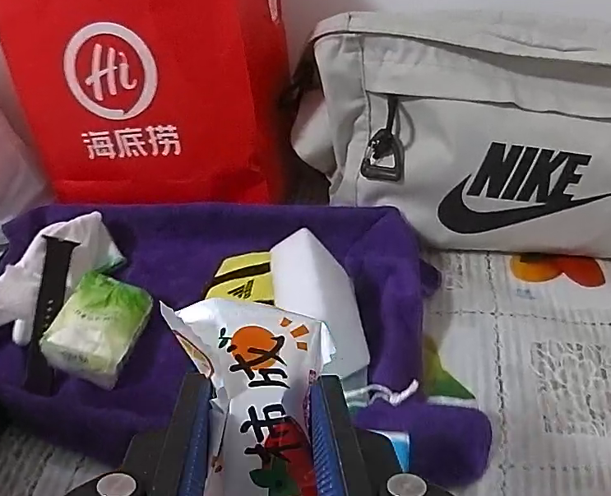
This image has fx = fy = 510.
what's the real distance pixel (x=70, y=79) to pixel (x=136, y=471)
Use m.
Around 0.386m, point to point.

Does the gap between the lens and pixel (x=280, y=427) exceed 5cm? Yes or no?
yes

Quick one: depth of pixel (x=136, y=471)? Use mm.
I'd estimate 78mm.

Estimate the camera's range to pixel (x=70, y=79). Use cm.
Estimated at 37.5cm.

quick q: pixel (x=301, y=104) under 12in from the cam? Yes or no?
no

